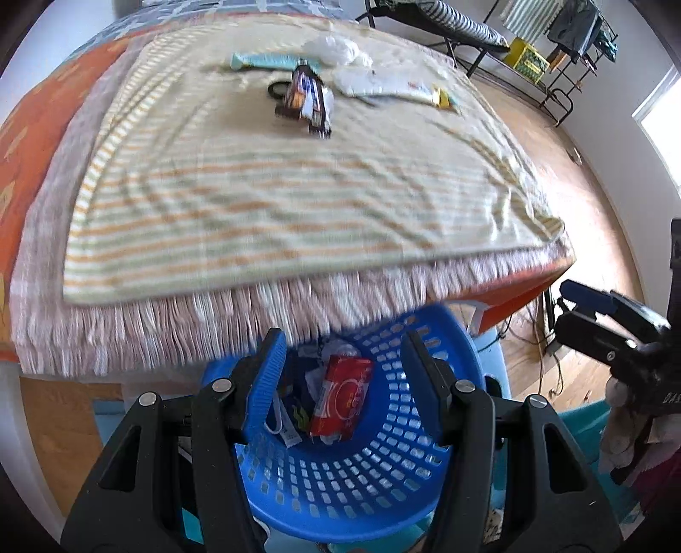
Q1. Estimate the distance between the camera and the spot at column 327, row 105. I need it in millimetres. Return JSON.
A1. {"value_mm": 198}

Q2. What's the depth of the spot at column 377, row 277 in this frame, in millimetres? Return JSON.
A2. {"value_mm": 166}

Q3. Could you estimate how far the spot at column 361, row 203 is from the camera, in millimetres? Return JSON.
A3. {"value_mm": 179}

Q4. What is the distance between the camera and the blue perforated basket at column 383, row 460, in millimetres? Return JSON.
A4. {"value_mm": 270}

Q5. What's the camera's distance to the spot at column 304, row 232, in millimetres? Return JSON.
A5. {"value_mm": 158}

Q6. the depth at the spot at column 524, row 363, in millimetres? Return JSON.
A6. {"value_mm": 544}

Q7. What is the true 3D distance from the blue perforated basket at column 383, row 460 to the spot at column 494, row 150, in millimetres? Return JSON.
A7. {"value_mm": 435}

